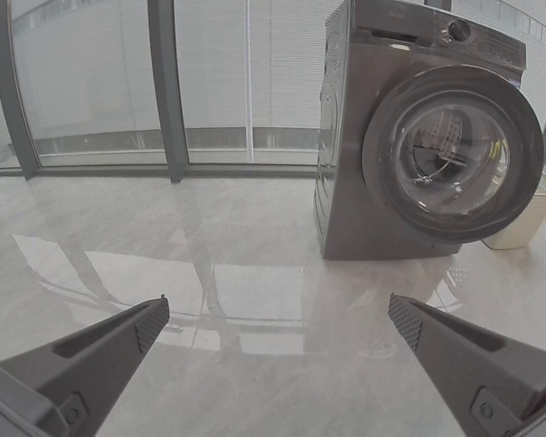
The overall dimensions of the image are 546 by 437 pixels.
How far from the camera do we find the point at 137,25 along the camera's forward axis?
90.7cm

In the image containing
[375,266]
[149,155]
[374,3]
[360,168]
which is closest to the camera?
[374,3]

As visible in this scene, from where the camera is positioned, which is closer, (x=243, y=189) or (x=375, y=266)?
(x=375, y=266)

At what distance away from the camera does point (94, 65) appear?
3.373 ft

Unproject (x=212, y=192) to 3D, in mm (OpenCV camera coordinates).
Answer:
(-335, -136, 1265)

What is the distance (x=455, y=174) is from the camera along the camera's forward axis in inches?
24.84

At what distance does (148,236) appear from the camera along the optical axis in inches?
37.85

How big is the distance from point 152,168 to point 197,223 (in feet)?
2.207

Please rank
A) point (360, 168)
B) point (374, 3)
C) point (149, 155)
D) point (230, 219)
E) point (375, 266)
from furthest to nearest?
point (149, 155) → point (230, 219) → point (375, 266) → point (360, 168) → point (374, 3)

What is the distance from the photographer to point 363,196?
0.678m

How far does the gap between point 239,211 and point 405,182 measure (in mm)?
747

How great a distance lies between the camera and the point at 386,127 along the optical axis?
52.9 cm

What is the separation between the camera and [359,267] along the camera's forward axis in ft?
2.756

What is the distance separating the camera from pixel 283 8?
894mm

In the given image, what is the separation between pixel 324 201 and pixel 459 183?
1.528ft

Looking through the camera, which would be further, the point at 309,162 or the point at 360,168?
the point at 309,162

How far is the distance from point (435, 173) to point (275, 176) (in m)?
0.913

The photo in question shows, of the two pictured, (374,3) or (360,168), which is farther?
(360,168)

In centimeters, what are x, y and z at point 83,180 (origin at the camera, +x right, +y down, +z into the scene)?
(-135.2, -22.7, 137.9)

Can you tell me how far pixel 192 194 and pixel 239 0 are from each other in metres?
1.073

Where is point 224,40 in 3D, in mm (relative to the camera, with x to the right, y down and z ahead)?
(-259, -927, 1001)

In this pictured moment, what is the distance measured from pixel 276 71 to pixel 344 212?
88.4 centimetres

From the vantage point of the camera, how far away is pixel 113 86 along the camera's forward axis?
3.669 ft
